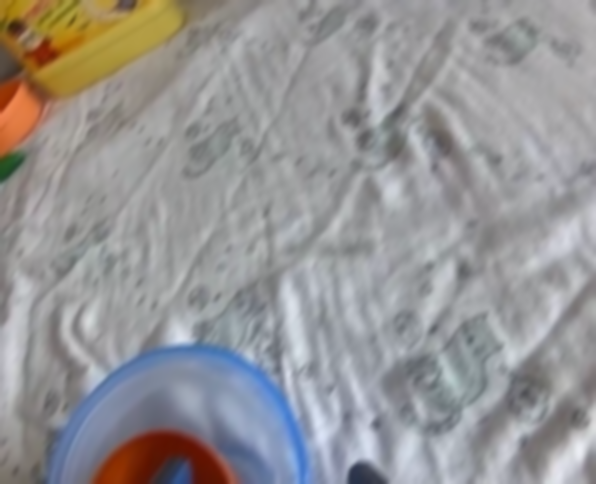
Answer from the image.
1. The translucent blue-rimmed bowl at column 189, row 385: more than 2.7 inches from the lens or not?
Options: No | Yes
Yes
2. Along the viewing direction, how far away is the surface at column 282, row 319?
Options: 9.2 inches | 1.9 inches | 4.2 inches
9.2 inches
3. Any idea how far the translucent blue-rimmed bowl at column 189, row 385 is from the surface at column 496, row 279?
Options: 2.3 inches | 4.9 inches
4.9 inches
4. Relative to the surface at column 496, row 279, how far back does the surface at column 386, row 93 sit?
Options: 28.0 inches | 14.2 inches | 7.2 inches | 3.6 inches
3.6 inches
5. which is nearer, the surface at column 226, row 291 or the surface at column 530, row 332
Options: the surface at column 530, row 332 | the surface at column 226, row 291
the surface at column 530, row 332
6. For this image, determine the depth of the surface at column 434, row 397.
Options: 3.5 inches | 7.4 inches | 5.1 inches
7.4 inches
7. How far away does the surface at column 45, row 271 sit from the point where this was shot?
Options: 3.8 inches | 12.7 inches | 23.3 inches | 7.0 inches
12.7 inches
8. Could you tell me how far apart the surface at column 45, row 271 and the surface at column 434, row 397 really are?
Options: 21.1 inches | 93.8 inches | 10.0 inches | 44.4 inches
10.0 inches
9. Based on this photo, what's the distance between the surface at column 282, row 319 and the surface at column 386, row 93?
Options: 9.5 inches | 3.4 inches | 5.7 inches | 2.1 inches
5.7 inches
